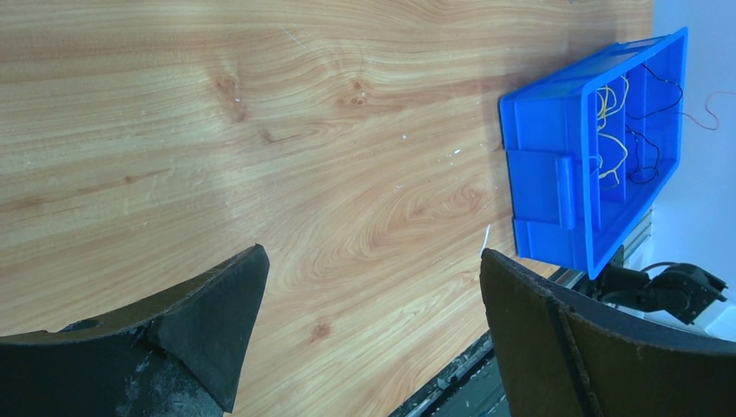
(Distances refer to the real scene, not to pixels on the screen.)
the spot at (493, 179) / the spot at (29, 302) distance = 37 cm.
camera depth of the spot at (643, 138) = 54 cm.
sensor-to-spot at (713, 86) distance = 69 cm.
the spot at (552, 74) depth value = 43 cm.
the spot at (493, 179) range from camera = 39 cm.
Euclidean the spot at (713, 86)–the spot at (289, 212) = 85 cm.
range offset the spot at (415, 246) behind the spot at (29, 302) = 16 cm.
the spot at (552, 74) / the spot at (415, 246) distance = 28 cm.
